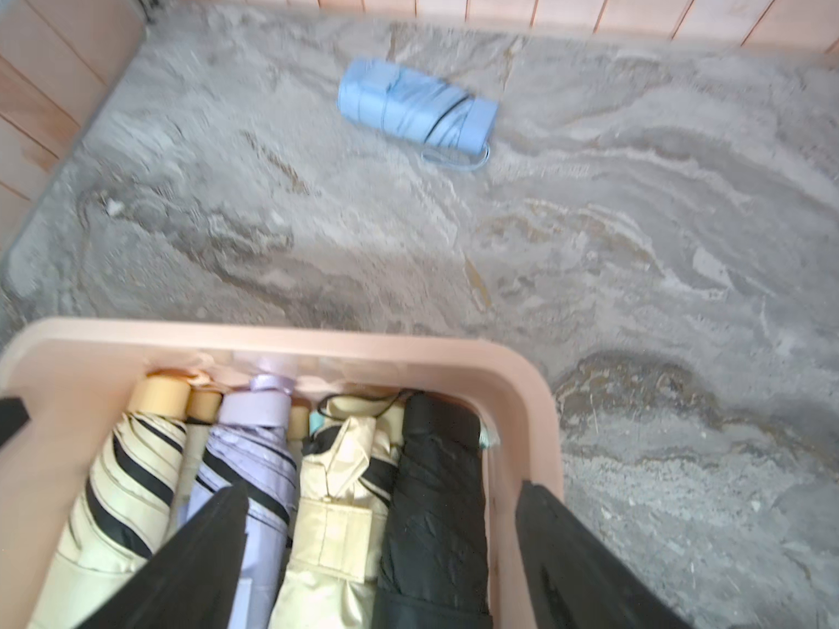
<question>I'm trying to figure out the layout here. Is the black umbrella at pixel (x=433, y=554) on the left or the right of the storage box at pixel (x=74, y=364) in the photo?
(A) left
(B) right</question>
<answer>B</answer>
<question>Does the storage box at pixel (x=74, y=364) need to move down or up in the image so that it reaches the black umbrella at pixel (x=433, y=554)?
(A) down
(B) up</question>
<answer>A</answer>
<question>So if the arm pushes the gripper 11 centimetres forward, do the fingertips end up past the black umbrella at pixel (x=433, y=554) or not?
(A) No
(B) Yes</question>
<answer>B</answer>
